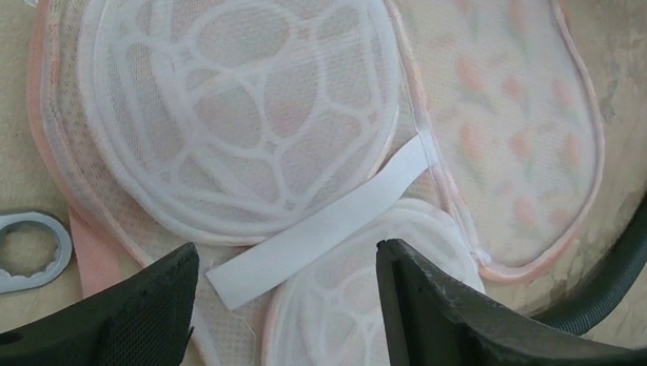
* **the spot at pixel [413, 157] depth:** 25.2 cm
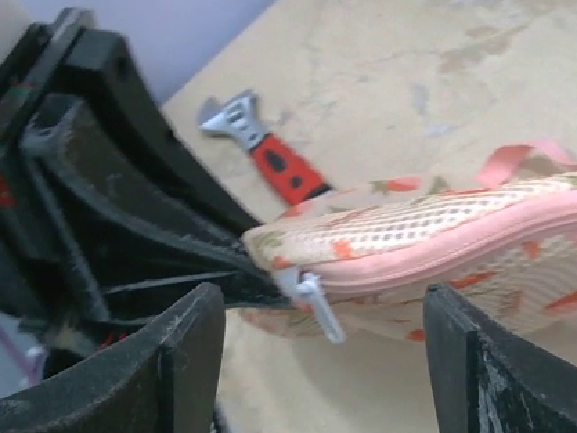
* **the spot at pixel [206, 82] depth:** 67.8 cm
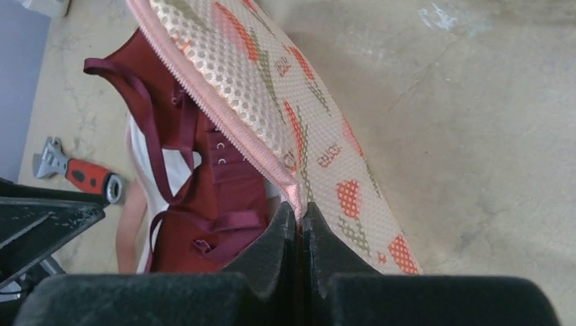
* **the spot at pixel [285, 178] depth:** 12.7 cm
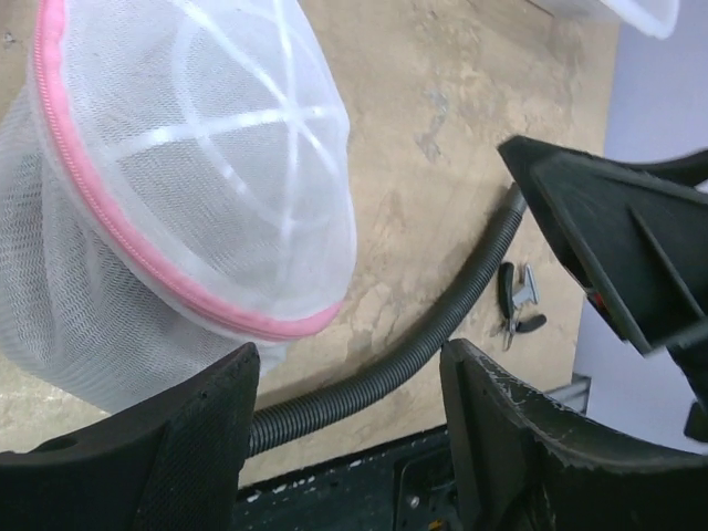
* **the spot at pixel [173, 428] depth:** 8.7 cm
